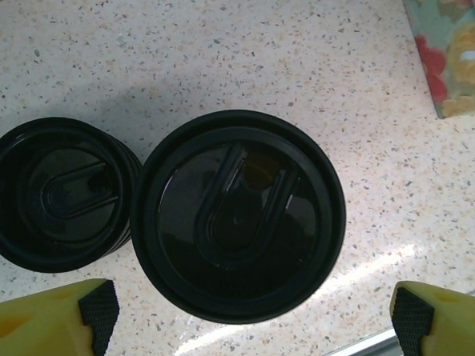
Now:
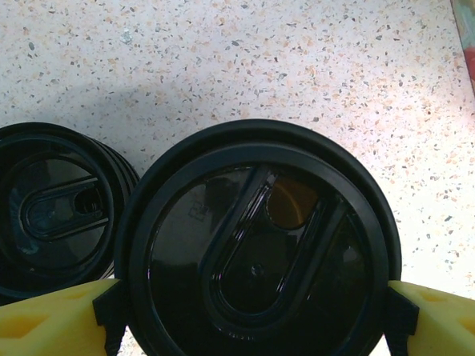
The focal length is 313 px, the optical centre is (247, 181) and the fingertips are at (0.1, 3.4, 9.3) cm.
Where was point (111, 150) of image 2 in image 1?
[116, 139]
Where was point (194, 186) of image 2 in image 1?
[187, 161]
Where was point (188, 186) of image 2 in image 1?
[183, 161]
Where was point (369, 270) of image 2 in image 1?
[318, 216]
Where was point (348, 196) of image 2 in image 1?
[299, 162]
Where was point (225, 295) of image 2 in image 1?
[215, 240]
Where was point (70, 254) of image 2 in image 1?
[86, 228]
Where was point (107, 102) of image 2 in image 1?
[107, 99]
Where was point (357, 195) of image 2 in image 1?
[306, 161]
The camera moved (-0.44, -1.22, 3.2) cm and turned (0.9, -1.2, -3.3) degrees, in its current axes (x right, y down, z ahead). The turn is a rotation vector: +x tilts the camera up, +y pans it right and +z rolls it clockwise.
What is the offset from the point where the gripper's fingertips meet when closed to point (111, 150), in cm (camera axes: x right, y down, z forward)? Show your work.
In image 1: (116, 139)
Lens distortion: small
Without the rotation = (116, 139) rotated by (-0.9, 1.2, 3.3) degrees = (126, 137)
Disparity in x = 126 - 111 = 15 px
Pixels from centre = 126 - 247 = -121 px
Depth = (focal length * move right - pixels from centre * move ahead) / disparity = (313 * (-0.44) - (-121) * 3.2) / 15 = (-137.72 - (-387.2)) / 15 = 249.48 / 15 = 16.6 cm
Right of the camera = (x - centre x) * depth / focal length = (111 - 247) * 16.6 / 313 = -7.2 cm
Down from the camera = (y - centre y) * depth / focal length = (150 - 181) * 16.6 / 313 = -1.6 cm
From the fingertips = (right, down, depth) - fingertips = (-7.2, -1.6, 16.6) - (0.1, 3.4, 9.3) = (-7.3, -5.0, 7.3) cm
Between the fingers? no
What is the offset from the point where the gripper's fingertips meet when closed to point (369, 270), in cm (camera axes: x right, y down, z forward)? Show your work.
In image 1: (318, 216)
Lens distortion: small
Without the rotation = (318, 216) rotated by (-0.9, 1.2, 3.3) degrees = (323, 225)
Disparity in x = 323 - 369 = -46 px
Pixels from centre = 323 - 247 = 76 px
Depth = (focal length * move right - pixels from centre * move ahead) / disparity = (313 * (-0.44) - 76 * 3.2) / (-46) = (-137.72 - 243.2) / (-46) = -380.92 / (-46) = 8.3 cm
Right of the camera = (x - centre x) * depth / focal length = (369 - 247) * 8.3 / 313 = 3.2 cm
Down from the camera = (y - centre y) * depth / focal length = (270 - 181) * 8.3 / 313 = 2.4 cm
From the fingertips = (right, down, depth) - fingertips = (3.2, 2.4, 8.3) - (0.1, 3.4, 9.3) = (3.1, -1.0, -1.0) cm
Between the fingers? maybe
